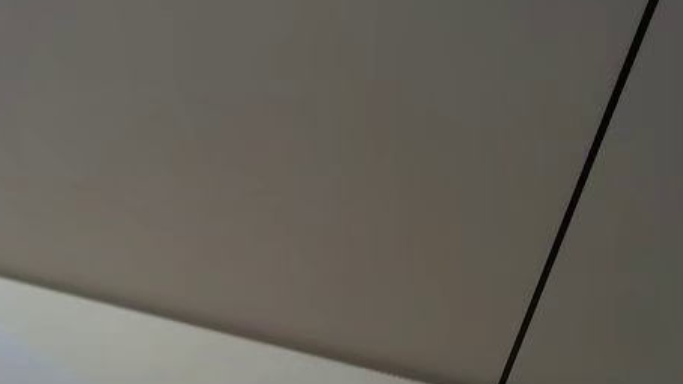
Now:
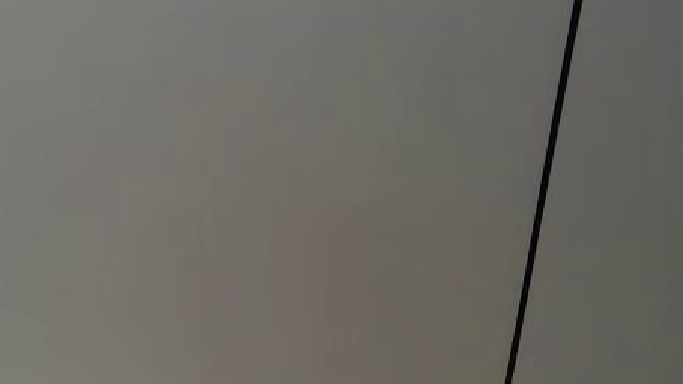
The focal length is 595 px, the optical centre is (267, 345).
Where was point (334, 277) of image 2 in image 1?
[377, 48]
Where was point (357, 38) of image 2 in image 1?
out of view
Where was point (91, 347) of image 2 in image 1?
[70, 139]
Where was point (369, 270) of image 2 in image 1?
[423, 38]
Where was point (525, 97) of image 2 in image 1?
out of view
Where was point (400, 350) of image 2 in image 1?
[448, 150]
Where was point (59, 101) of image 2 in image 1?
out of view
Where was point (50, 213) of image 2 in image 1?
out of view
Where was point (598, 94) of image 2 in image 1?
out of view
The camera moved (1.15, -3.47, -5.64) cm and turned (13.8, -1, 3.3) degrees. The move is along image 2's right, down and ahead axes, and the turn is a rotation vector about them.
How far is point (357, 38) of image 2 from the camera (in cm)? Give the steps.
Same point in image 1: out of view, so can't triangulate
Depth by eye ~ 32.2 cm
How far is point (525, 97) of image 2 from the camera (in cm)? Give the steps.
Same point in image 1: out of view, so can't triangulate
Depth by eye ~ 30.3 cm
